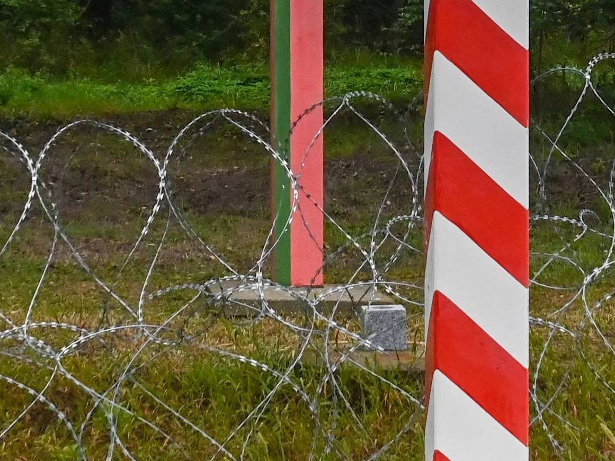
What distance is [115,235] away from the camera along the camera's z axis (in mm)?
8390

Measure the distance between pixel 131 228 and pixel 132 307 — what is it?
2.33m

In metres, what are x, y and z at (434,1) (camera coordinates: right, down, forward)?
(0.30, -0.55, 3.33)

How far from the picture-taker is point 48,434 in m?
4.73

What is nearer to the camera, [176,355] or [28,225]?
[176,355]

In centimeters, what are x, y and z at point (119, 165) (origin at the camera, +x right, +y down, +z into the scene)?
(-147, -51, 1092)

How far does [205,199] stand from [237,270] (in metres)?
2.37

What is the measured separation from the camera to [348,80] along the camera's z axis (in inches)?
612

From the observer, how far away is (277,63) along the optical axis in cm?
633

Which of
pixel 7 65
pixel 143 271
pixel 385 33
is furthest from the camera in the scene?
pixel 385 33

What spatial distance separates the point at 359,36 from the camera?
2175 centimetres

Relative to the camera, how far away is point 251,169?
433 inches

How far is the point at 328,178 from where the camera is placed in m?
10.4

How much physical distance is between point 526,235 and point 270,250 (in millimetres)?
3599

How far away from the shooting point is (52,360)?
14.0 ft

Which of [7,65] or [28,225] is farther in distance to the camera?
[7,65]

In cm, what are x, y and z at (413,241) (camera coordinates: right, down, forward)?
(66, 7, 881)

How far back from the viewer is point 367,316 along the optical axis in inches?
208

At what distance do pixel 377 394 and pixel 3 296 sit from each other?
2.29m

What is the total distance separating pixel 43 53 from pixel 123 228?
1005 centimetres

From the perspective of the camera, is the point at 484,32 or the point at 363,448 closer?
the point at 484,32

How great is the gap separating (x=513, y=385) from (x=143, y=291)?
1.47 m

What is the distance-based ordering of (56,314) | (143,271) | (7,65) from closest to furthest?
(56,314), (143,271), (7,65)
